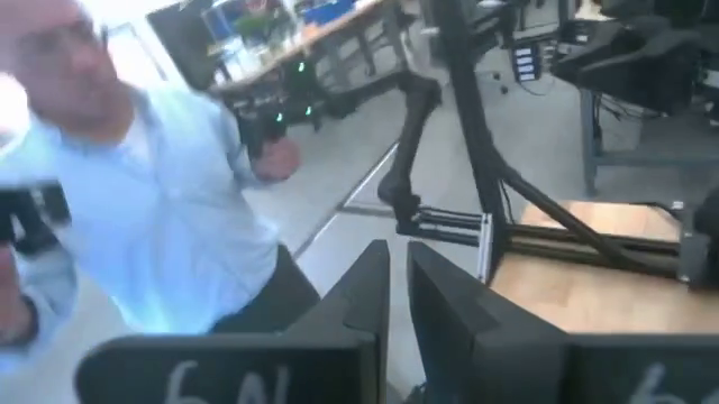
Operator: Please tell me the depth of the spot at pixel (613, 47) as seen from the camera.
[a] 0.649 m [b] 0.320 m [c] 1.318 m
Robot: b
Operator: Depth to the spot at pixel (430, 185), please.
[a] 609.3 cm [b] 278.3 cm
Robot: b
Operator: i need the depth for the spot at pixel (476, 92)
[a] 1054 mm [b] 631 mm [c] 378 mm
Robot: b
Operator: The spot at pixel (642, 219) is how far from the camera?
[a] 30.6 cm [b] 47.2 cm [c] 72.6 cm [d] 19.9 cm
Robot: c
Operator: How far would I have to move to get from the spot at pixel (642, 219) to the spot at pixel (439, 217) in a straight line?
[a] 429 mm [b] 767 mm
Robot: a
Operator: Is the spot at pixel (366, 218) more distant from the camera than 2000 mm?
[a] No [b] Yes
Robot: b
